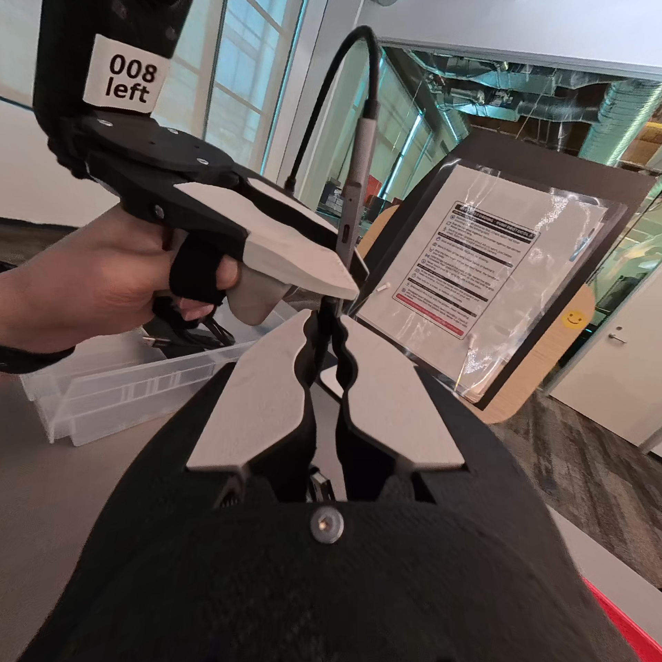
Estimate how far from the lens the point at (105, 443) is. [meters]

0.295 m

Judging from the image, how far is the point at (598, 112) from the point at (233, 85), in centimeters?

374.9 cm

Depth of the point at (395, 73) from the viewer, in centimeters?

390.8 cm

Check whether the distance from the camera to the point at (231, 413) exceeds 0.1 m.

no

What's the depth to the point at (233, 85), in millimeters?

2557 mm

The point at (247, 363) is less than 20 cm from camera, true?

yes

